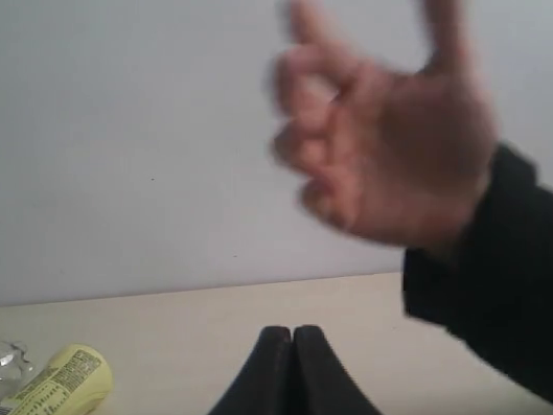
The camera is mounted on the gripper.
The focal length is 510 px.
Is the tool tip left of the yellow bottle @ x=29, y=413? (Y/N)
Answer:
N
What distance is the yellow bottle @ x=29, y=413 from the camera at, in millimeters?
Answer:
Its depth is about 412 millimeters.
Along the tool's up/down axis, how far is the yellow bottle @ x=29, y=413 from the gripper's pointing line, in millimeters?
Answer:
Estimate: 214 millimeters down.
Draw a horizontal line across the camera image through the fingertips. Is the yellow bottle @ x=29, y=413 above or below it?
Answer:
The yellow bottle @ x=29, y=413 appears below the fingertips in the camera image.
